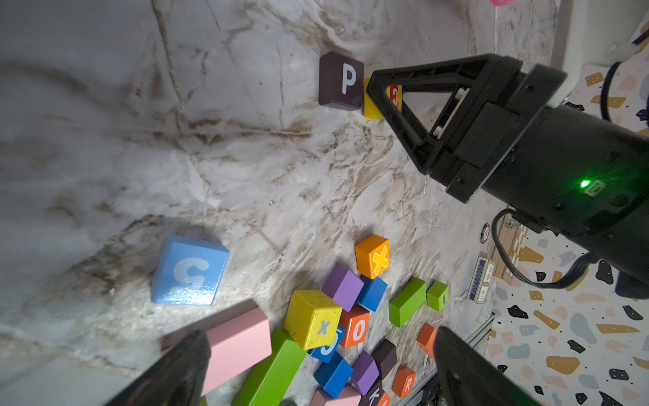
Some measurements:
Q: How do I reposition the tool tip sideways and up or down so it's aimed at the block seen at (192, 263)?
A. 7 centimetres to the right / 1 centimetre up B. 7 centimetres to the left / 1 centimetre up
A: B. 7 centimetres to the left / 1 centimetre up
